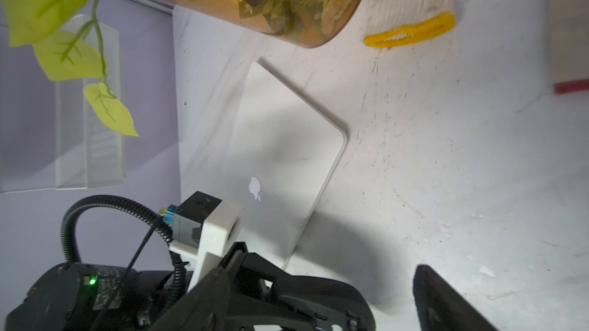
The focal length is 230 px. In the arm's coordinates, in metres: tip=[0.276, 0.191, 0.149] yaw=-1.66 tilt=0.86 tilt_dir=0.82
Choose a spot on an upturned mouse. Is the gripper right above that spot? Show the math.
Upturned mouse: pixel (323, 296)
Where the gripper would land: (426, 216)
Gap right in the image ≈ -0.061 m
Gap up in the image ≈ -0.062 m
Image right, in the arm's axes = (cos(yaw), sin(yaw)) = (cos(-1.66), sin(-1.66)) = (-0.089, -0.996)
Image up, in the arm's axes = (-sin(yaw), cos(yaw)) = (0.996, -0.089)
Move = gap right × image right + gap up × image up = -0.061 × (-0.089, -0.996) + (-0.062) × (0.996, -0.089) = (-0.056, 0.066) m
New position = tip + move = (0.276, 0.191) + (-0.056, 0.066) = (0.220, 0.257) m
Distance to move = √((-0.056)² + 0.066²) = 0.087 m
Lined up (within 0.02 m)? 0.087 ≥ 0.02, so no
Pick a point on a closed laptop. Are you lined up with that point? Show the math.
Closed laptop: pixel (285, 141)
Where the gripper would land: (426, 216)
Gap right in the image ≈ -0.173 m
Gap up in the image ≈ 0.065 m
Image right, in the arm's axes = (cos(yaw), sin(yaw)) = (cos(-1.66), sin(-1.66)) = (-0.089, -0.996)
Image up, in the arm's axes = (-sin(yaw), cos(yaw)) = (0.996, -0.089)
Move = gap right × image right + gap up × image up = -0.173 × (-0.089, -0.996) + 0.065 × (0.996, -0.089) = (0.080, 0.167) m
New position = tip + move = (0.276, 0.191) + (0.080, 0.167) = (0.356, 0.358) m
Distance to move = √(0.080² + 0.167²) = 0.185 m
Lined up (within 0.02 m)? 0.185 ≥ 0.02, so no
